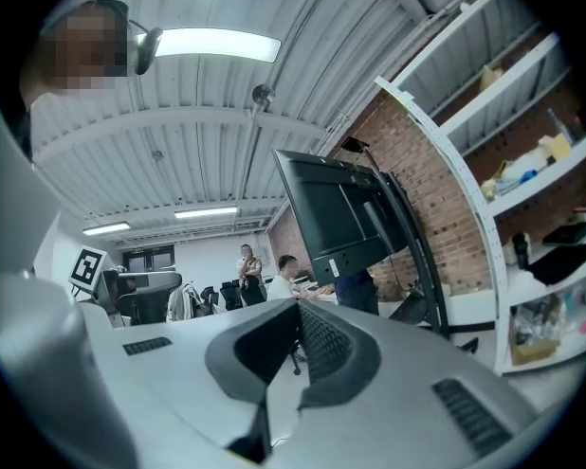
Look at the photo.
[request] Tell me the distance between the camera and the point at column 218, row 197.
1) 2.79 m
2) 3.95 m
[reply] 1
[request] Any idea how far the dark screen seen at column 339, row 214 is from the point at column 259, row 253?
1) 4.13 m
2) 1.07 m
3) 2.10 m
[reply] 1
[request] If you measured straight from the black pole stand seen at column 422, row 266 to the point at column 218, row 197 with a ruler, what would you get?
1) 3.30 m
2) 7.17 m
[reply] 1
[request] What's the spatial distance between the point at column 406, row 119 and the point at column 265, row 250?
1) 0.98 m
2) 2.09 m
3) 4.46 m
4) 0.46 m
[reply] 3
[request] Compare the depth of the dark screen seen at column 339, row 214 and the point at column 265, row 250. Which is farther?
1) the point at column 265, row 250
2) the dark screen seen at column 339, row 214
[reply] 1
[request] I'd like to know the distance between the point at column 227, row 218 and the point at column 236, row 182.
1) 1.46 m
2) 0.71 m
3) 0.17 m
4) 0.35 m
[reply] 1
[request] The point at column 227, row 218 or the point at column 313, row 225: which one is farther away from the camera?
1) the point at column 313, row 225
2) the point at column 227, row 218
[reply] 2
